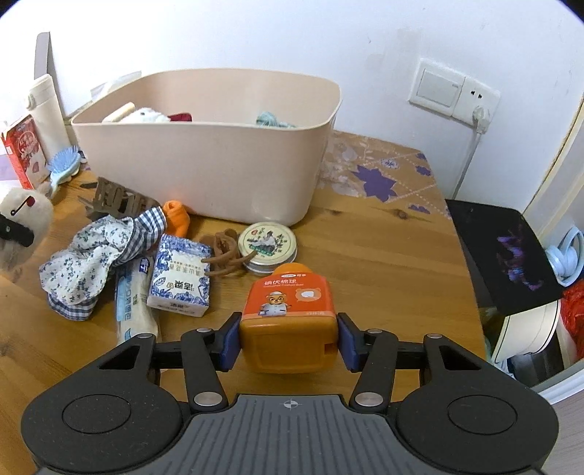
From this vantage point, how far off is the point at (204, 161)? A rough figure will do. 21 cm
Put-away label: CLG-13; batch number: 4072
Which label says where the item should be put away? The item should be put away at CLG-13.
Camera-to-point (227, 55) range? A rough figure will do. 36 cm
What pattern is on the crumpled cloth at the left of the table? Dark and white checks or stripes
For this image, is the point at (288, 314) less than 7 cm away from the camera? Nope
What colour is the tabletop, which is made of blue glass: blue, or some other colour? Brown
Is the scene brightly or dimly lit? Brightly lit
Is point (154, 244) located more distant from the camera compared to point (424, 151)? Nope
